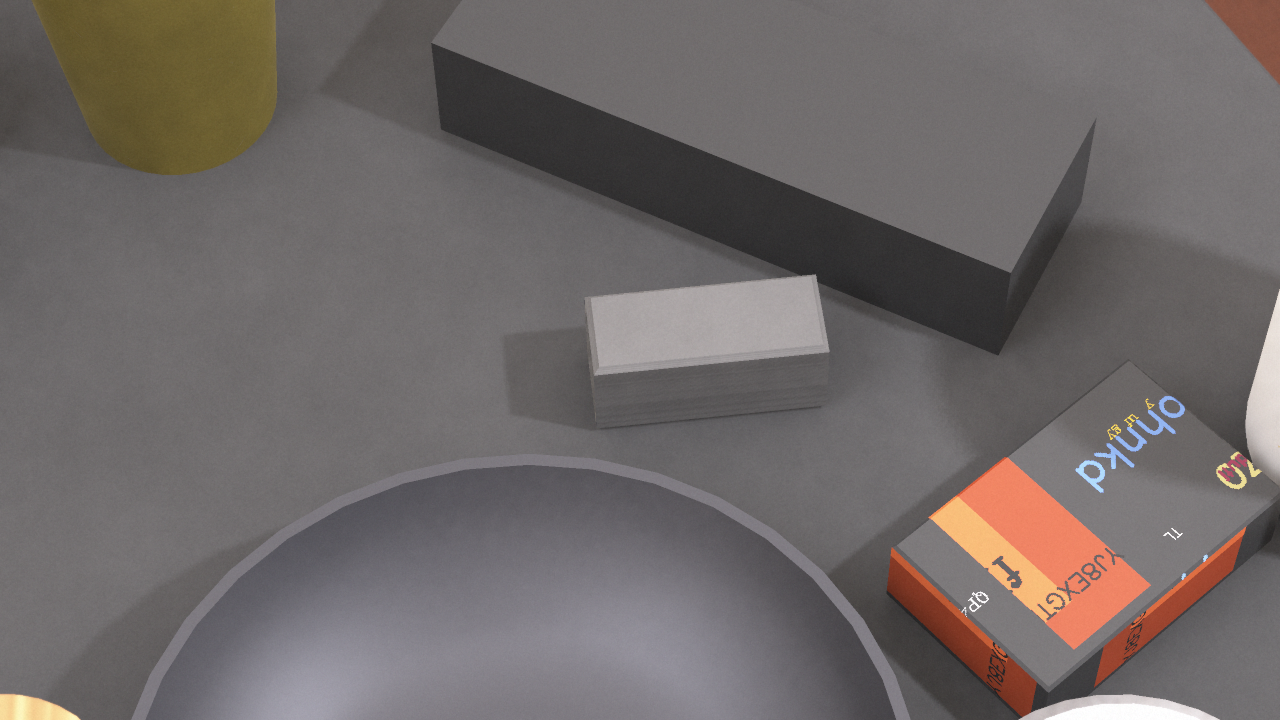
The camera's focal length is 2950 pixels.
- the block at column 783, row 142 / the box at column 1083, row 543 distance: 5.0 inches.
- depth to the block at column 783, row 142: 28.6 inches.
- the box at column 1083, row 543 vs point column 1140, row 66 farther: Point column 1140, row 66.
